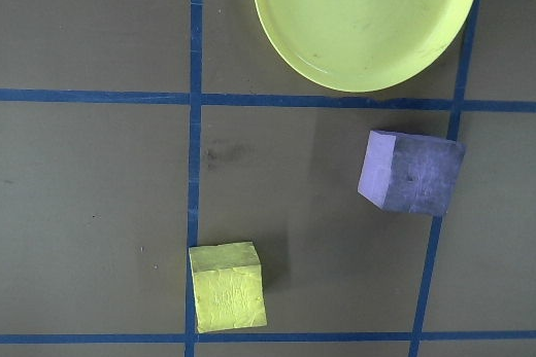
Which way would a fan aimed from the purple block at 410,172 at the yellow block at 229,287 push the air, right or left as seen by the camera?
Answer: left
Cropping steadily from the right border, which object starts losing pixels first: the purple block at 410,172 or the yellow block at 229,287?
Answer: the purple block
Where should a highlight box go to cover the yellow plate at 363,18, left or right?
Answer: right
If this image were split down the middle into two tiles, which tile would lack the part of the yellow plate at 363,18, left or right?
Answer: left
